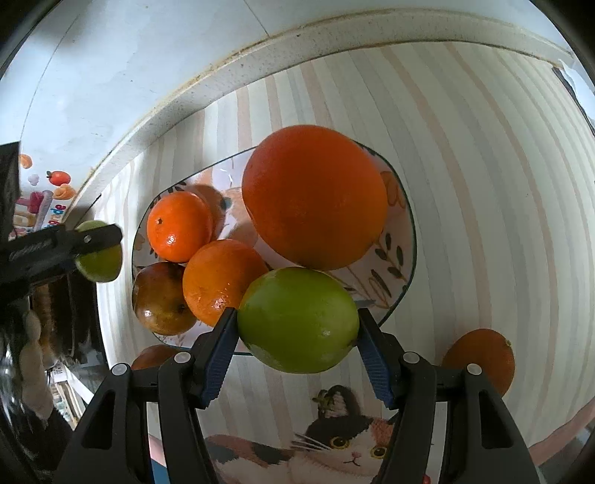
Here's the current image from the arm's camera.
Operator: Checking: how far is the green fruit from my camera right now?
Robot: 0.091 metres
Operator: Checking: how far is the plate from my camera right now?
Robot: 0.129 metres
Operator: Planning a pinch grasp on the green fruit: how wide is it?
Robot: 0.057 metres
